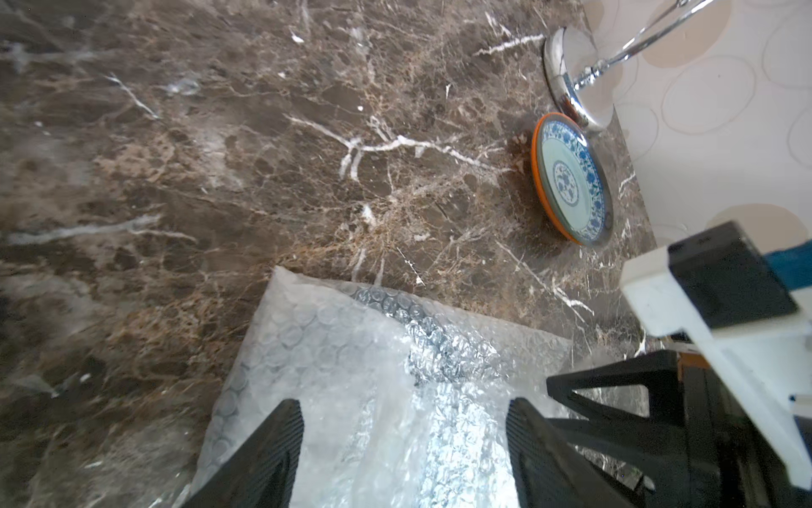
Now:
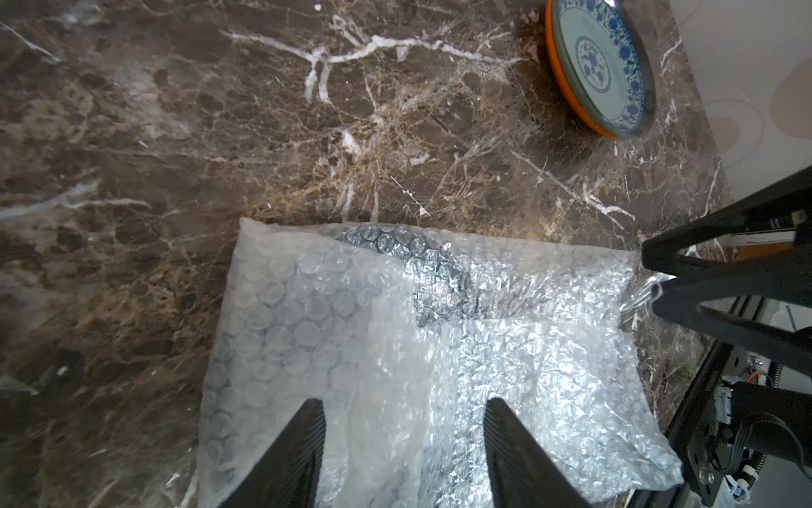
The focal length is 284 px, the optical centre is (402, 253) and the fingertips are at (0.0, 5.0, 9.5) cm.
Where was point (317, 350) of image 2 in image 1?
[317, 395]
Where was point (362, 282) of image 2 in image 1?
[368, 339]
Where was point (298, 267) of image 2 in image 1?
[317, 317]
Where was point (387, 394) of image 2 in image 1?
[373, 443]
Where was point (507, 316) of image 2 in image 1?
[481, 382]
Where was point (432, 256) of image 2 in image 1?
[427, 323]
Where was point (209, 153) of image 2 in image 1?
[254, 206]
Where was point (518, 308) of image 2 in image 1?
[490, 376]
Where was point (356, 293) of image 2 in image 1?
[361, 347]
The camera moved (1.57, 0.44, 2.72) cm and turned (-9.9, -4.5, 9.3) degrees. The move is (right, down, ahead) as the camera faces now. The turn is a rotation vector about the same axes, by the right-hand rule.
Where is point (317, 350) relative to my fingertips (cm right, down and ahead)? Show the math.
In image 1: (317, 395)
Lens distortion: small
With the camera's turn undone = (317, 395) rotated by (9.9, 4.5, -9.3) degrees = (364, 345)
Shift in x = 364 - 317 = 47 px
Pixels from centre = 364 - 402 = -38 px
Depth = (focal length * move right - pixels from centre * move ahead) / shift = (284 * 1.57 - (-38) * 2.72) / 47 = (445.88 - (-103.36)) / 47 = 549.24 / 47 = 11.7 cm
Right of the camera ≈ -3.5 cm
Down from the camera ≈ 3.7 cm
From the fingertips = (right, down, depth) - fingertips = (-3.5, 3.7, 11.7) - (0.0, 5.0, 9.5) = (-3.5, -1.3, 2.2) cm
Between the fingers? no
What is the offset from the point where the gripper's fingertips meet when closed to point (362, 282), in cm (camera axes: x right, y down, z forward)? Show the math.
In image 1: (368, 339)
Lens distortion: small
With the camera's turn undone = (368, 339) rotated by (9.9, 4.5, -9.3) degrees = (401, 290)
Shift in x = 401 - 362 = 39 px
Pixels from centre = 401 - 402 = -1 px
Depth = (focal length * move right - pixels from centre * move ahead) / shift = (284 * 1.57 - (-1) * 2.72) / 39 = (445.88 - (-2.72)) / 39 = 448.6 / 39 = 11.5 cm
Right of the camera = (x - centre x) * depth / focal length = (362 - 402) * 11.5 / 284 = -1.6 cm
Down from the camera = (y - centre y) * depth / focal length = (282 - 253) * 11.5 / 284 = 1.2 cm
From the fingertips = (right, down, depth) - fingertips = (-1.6, 1.2, 11.5) - (0.0, 5.0, 9.5) = (-1.6, -3.8, 2.0) cm
Between the fingers? no
